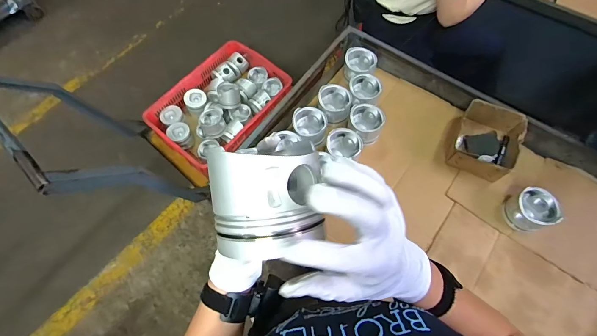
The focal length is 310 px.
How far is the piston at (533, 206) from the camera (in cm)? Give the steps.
Endpoints: (503, 211), (562, 211)
Real size ≈ 15.9 cm
Size in pixels = 562 - 503 = 59 px
Distance = focal length * real size / size in pixels = 310 * 15.9 / 59 = 83.5 cm
